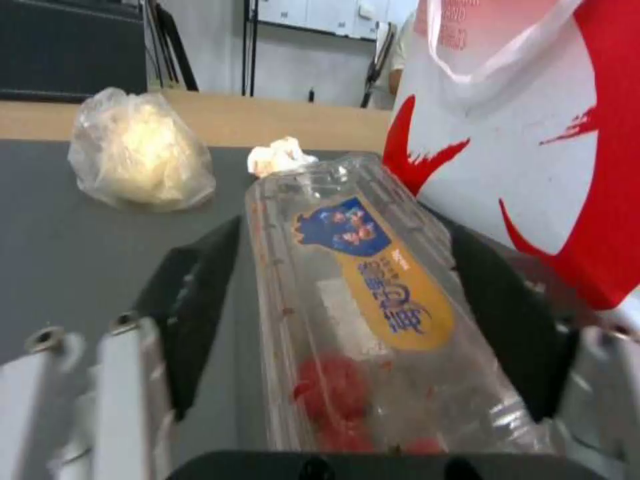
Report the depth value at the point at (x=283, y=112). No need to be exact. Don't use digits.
six hundred millimetres
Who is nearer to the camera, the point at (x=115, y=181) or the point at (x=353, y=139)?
the point at (x=115, y=181)
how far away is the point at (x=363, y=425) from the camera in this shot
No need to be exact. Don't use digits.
one hundred forty-four millimetres
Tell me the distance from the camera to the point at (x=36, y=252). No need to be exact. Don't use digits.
one hundred ninety-nine millimetres
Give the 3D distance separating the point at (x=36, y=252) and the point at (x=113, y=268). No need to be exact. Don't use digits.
forty-eight millimetres
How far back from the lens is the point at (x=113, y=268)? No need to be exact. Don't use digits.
two hundred two millimetres
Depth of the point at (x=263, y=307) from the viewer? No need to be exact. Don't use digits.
one hundred ninety-six millimetres
